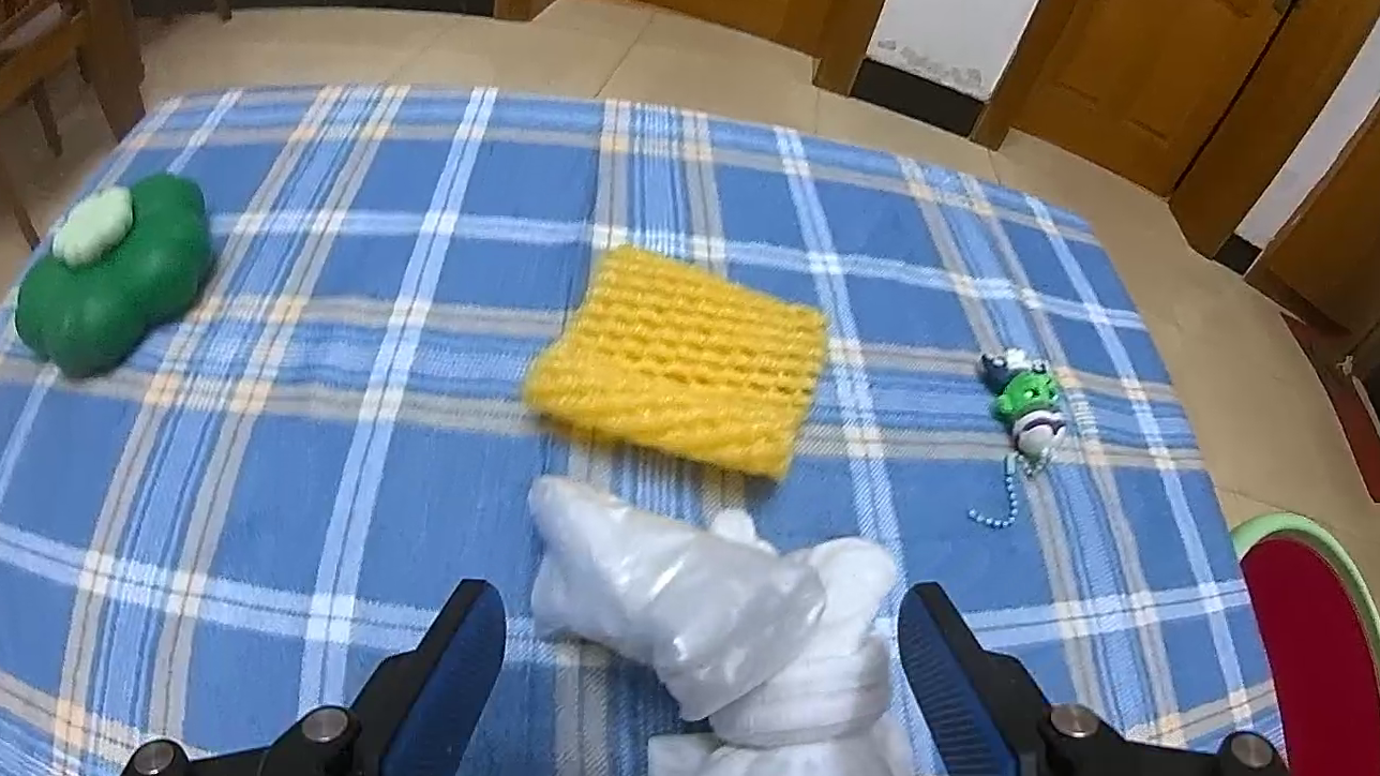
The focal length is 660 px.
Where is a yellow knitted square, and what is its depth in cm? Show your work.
Position in the image: (678, 362)
Opposite edges: (564, 327), (809, 410)
Span in the image = sqrt((809 - 564)**2 + (410 - 327)**2) = 259 px
Actual span ~ 7.8 cm
Depth = focal length * actual span / span in the image = 660 * 7.8 / 259 = 19.9 cm
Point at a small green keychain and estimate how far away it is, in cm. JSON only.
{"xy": [1024, 406], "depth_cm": 22.0}
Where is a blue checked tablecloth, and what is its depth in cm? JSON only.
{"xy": [234, 512], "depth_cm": 15.1}
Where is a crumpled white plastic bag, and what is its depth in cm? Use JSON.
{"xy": [738, 674], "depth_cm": 11.5}
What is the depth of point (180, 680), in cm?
12.2
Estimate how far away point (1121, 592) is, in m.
0.196
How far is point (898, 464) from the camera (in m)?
0.209
